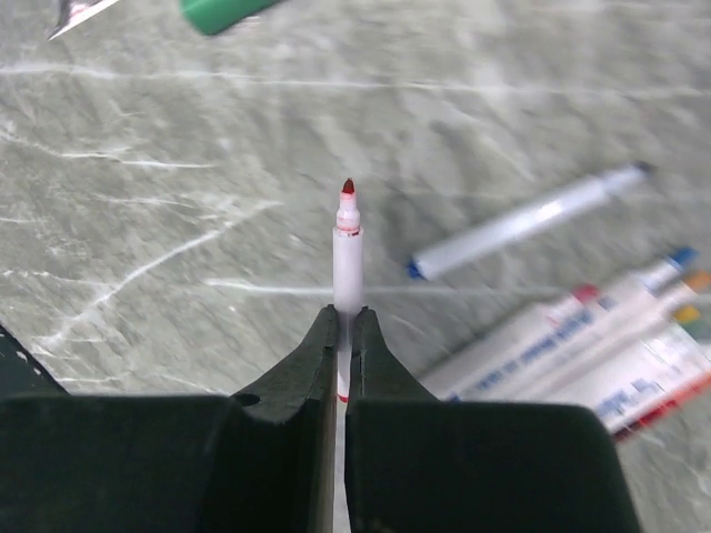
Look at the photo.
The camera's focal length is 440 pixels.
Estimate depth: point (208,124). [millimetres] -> I'd estimate 148 mm.
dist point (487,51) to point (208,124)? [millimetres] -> Around 93 mm, point to point.
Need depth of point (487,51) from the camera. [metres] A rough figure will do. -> Somewhere near 0.13 m.
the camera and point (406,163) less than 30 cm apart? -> yes
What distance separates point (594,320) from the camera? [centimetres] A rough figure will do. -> 17 cm or so.
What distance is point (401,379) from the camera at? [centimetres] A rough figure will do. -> The camera is 9 cm from point (401,379).
